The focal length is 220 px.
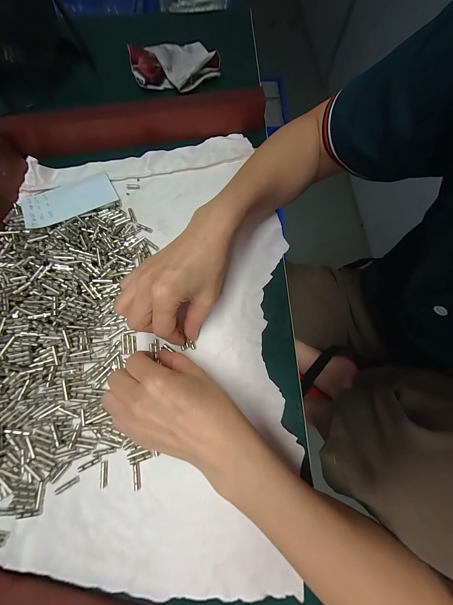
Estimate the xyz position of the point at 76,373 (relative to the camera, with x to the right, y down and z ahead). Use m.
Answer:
(-0.153, 0.072, 0.227)

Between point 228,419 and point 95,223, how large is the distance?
259 millimetres

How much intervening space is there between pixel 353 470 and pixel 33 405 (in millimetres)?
299

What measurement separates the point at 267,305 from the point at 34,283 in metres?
0.251

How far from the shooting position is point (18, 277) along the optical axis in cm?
24.2

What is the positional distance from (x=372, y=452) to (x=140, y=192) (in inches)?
14.03

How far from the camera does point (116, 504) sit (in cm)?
20.0

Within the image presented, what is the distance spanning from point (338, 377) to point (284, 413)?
0.970ft

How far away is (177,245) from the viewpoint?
18.8 cm

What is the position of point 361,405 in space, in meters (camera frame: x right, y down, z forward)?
(0.126, 0.097, 0.209)

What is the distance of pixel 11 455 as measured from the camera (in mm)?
208

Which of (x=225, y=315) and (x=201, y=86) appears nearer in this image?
(x=225, y=315)

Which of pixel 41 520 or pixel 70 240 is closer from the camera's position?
pixel 41 520

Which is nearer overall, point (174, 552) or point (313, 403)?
point (174, 552)

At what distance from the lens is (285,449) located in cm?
20.9

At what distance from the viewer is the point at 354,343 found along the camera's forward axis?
41.3 centimetres

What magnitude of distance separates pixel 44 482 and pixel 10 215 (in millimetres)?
293

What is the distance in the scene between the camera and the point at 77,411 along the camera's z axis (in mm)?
217

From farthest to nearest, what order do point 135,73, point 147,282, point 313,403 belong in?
point 313,403
point 135,73
point 147,282

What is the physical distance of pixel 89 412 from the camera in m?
0.216

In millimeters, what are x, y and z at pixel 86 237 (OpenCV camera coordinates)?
(-159, -74, 255)

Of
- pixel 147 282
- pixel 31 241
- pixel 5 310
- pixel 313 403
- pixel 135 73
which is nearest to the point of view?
pixel 147 282

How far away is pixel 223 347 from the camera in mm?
234
